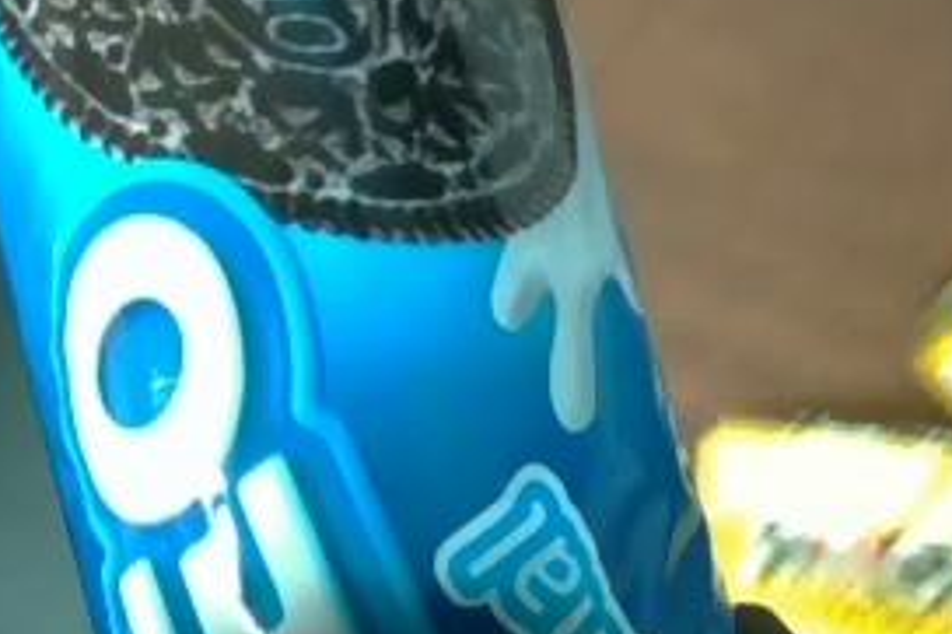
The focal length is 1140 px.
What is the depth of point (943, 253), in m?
0.329
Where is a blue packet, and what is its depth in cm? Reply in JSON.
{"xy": [386, 520], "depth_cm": 6.5}
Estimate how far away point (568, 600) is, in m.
0.067
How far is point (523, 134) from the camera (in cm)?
7.1
